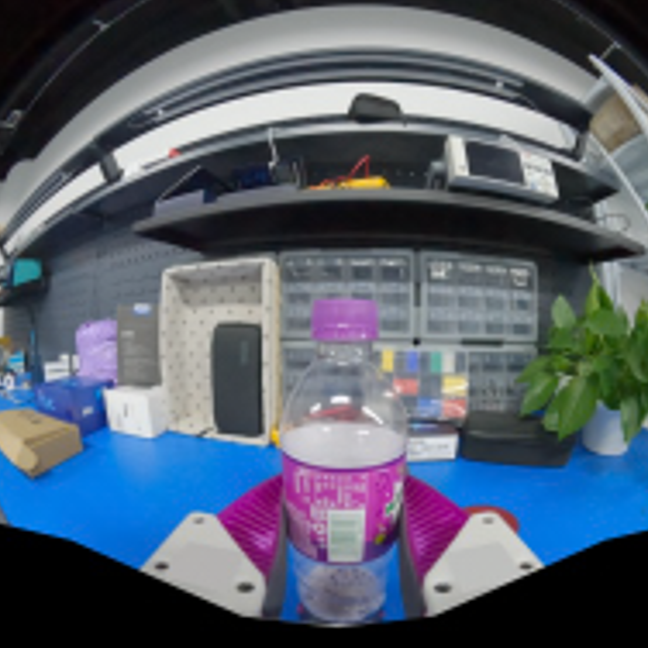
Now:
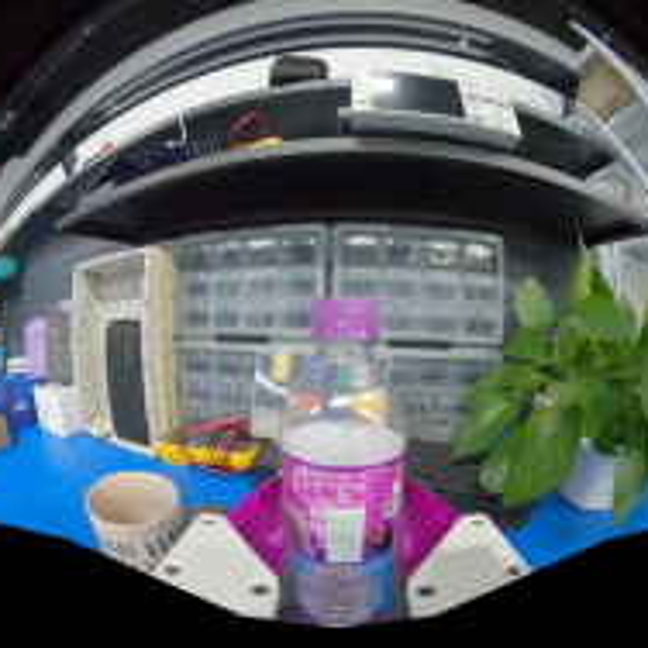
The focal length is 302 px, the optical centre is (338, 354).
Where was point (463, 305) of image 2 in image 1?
[510, 313]
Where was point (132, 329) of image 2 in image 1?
[249, 331]
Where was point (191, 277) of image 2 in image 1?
[295, 287]
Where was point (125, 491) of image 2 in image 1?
hidden
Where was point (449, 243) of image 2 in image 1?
[501, 267]
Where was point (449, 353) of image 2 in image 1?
[502, 348]
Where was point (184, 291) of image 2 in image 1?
[287, 299]
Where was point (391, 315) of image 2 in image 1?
[462, 321]
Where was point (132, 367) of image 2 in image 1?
[248, 365]
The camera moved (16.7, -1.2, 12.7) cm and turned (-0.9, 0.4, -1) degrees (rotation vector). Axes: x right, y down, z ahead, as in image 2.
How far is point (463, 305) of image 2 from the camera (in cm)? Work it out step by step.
Same point in image 1: (510, 313)
Lens distortion: too large to triangulate
Estimated depth ≈ 43.4 cm
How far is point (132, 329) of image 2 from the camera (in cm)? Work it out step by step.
Same point in image 1: (249, 331)
Lens distortion: too large to triangulate
Estimated depth ≈ 40.1 cm
